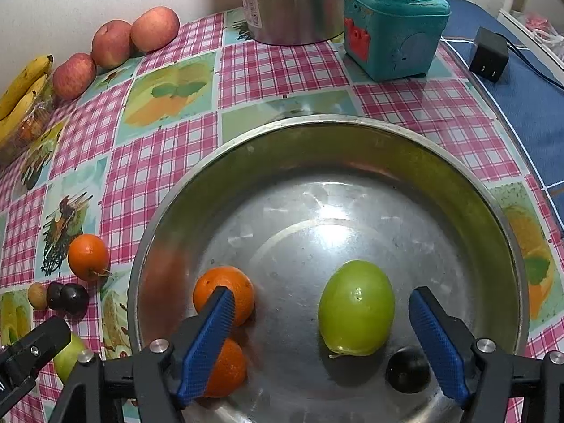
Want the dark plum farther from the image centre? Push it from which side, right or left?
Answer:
left
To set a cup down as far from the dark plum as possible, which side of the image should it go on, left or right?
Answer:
left
